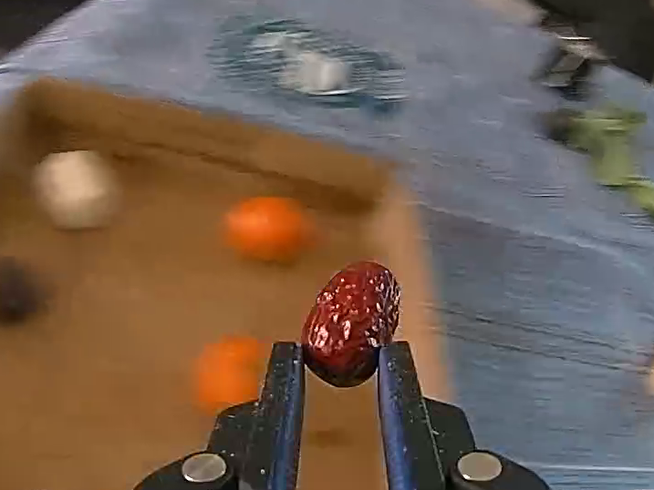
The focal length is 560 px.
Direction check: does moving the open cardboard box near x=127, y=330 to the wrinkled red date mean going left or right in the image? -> right
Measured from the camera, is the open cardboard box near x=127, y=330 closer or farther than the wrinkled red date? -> farther
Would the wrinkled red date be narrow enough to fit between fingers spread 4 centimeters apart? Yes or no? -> yes
